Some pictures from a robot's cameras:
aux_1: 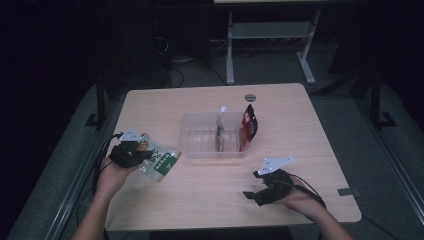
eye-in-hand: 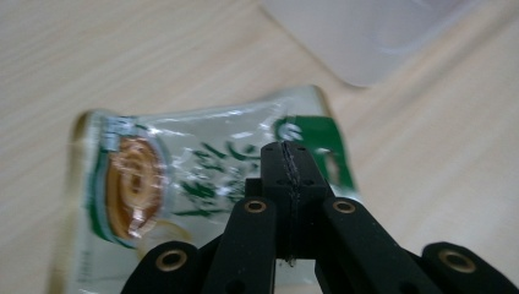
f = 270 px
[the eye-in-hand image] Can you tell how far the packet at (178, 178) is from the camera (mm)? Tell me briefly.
Roughly 161 millimeters.
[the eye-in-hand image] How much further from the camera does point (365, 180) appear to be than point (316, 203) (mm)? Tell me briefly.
Roughly 97 millimeters.
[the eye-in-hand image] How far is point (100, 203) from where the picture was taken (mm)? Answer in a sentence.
The camera is 156 millimeters from point (100, 203).
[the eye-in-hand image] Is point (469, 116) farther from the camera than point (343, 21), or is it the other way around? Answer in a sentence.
Point (343, 21) is deeper.
